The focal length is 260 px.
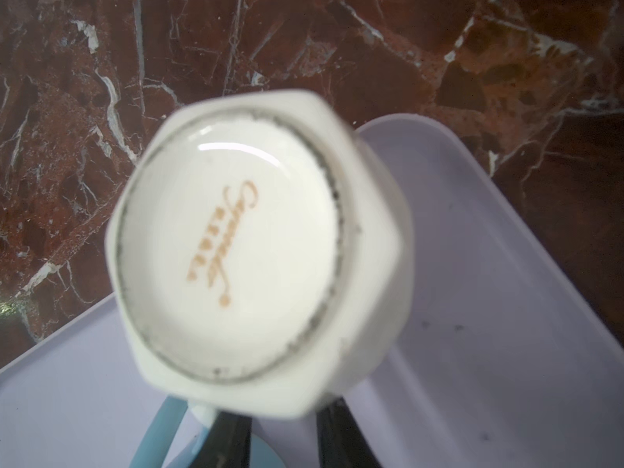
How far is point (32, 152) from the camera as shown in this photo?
21.7 cm

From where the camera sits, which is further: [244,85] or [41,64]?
[41,64]

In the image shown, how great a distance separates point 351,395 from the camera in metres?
0.142

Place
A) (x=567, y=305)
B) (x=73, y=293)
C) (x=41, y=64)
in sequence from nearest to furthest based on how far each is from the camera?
(x=567, y=305), (x=73, y=293), (x=41, y=64)

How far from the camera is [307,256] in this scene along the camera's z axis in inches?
1.83

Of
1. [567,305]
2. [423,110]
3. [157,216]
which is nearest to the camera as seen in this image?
[157,216]

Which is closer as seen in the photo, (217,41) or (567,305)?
(567,305)

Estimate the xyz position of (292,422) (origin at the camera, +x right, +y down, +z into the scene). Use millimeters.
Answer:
(-11, 98, 144)

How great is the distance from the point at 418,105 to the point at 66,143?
286 mm

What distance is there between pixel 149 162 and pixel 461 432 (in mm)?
167

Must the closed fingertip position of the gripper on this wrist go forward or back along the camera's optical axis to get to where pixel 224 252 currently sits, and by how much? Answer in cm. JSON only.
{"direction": "back", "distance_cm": 4.2}

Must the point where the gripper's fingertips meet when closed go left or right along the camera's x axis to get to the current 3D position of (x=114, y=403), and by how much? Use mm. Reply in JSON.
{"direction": "left", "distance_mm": 122}

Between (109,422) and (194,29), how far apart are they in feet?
0.922

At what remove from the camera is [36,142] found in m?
0.218

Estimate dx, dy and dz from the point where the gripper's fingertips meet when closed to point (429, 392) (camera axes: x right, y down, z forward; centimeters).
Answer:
(7.0, 2.2, 4.4)

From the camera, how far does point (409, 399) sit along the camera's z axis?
13.8 centimetres

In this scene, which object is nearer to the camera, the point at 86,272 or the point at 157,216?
the point at 157,216

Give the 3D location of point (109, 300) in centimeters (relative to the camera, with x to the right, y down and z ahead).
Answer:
(-14.0, 4.3, 16.6)

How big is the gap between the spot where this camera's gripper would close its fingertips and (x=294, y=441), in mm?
74

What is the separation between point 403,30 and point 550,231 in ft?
0.443

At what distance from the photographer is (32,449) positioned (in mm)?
168

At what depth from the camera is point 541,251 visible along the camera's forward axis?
5.17 inches

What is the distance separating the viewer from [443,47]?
0.547 feet

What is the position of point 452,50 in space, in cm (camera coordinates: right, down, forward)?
(8.1, -10.0, 16.5)

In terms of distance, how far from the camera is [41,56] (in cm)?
23.4

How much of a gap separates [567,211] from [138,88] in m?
0.294

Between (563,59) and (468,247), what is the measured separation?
4.13 inches
